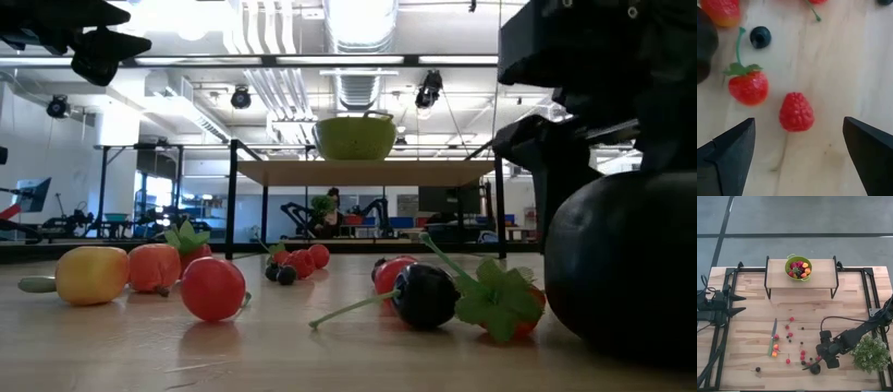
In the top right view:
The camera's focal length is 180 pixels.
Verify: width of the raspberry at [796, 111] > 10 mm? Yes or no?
Yes.
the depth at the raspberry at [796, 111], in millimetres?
116
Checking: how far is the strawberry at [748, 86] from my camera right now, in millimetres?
116
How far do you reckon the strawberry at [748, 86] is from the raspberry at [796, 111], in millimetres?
35
